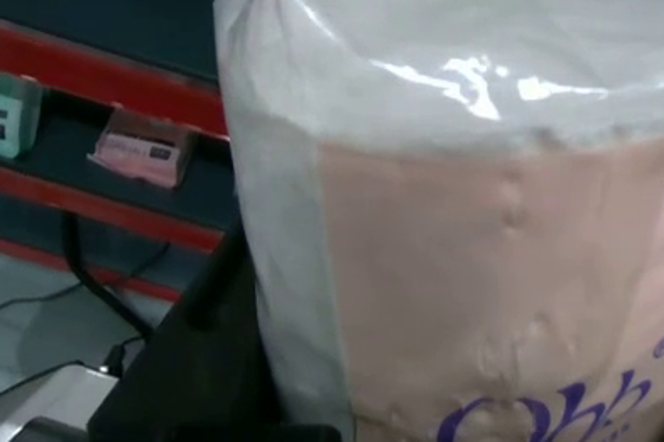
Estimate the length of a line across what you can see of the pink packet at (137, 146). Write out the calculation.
Physical size ≈ 12.5 cm
Endpoints: (100, 134), (187, 162)
Apparent size = √((187 − 100)² + (162 − 134)²) = 91 px
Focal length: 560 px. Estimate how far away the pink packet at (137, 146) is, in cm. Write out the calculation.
Distance from the camera = focal length × physical size ÷ apparent size = 560 × 12.5 ÷ 91 = 76.9 cm
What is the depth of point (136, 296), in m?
1.112
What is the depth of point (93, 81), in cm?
41.1
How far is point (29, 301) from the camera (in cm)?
115.0
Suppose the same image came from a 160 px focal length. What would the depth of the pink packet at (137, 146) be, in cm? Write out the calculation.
Distance from the camera = focal length × physical size ÷ apparent size = 160 × 12.5 ÷ 91 = 22.0 cm
